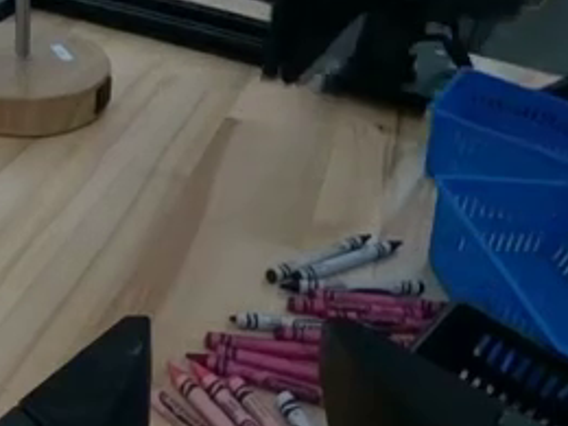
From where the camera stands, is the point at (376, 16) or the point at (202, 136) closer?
the point at (202, 136)

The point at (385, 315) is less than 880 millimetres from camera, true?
yes

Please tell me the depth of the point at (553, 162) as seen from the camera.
532 millimetres

